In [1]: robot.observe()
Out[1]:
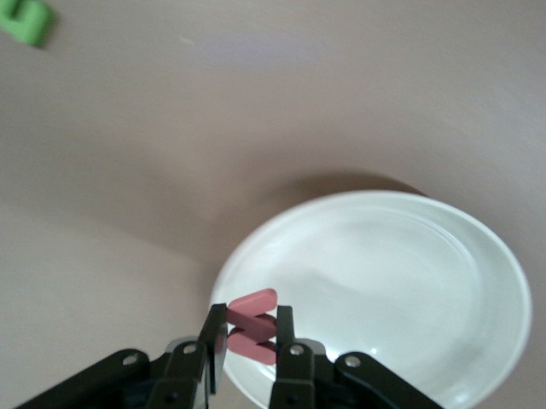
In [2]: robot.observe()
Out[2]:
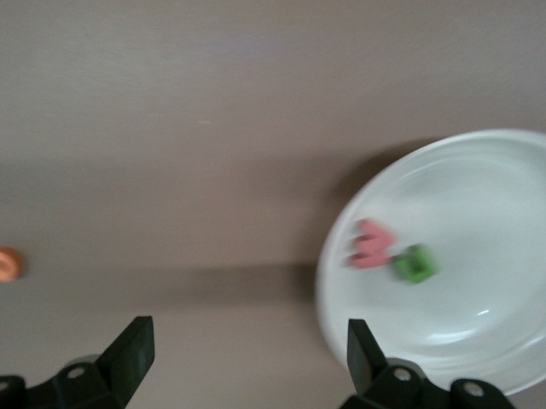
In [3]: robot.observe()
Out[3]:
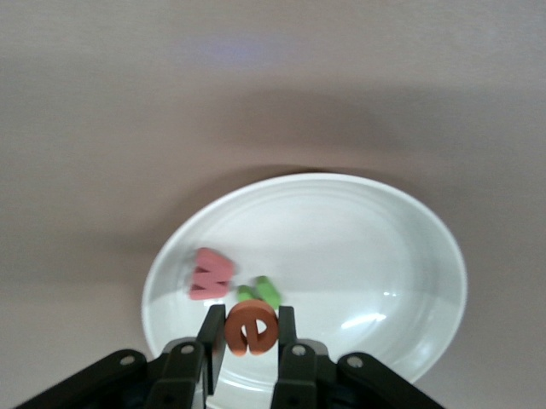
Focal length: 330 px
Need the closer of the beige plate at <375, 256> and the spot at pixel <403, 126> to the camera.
The spot at pixel <403, 126>
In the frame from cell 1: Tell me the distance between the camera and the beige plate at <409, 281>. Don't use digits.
Two hundred eighteen millimetres
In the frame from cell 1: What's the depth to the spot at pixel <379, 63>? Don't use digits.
One hundred seventy-four millimetres
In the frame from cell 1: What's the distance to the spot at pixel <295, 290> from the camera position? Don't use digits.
Two hundred twenty-five millimetres
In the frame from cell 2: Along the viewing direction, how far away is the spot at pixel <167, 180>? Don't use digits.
Two hundred twenty-five millimetres
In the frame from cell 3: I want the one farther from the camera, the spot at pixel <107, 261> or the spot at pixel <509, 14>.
The spot at pixel <107, 261>
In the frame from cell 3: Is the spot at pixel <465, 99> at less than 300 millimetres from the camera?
Yes
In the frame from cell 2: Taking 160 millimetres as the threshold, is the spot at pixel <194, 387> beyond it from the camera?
Yes
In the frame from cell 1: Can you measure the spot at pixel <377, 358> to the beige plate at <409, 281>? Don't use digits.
Seventy-one millimetres
